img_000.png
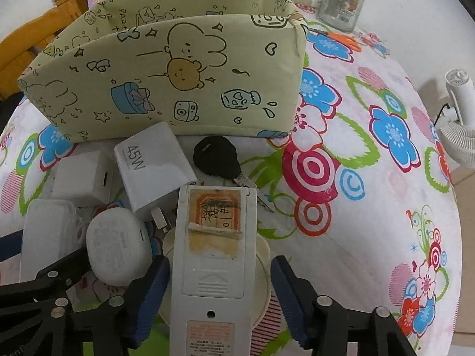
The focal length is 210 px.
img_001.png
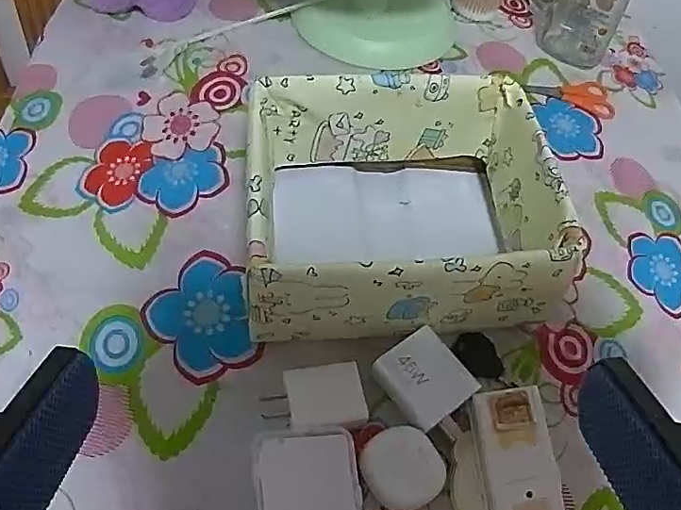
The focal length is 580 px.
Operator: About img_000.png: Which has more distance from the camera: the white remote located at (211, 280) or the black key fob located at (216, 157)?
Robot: the black key fob
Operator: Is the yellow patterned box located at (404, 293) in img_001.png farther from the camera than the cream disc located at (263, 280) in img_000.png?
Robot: yes
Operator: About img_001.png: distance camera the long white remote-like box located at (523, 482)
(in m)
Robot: 0.298m
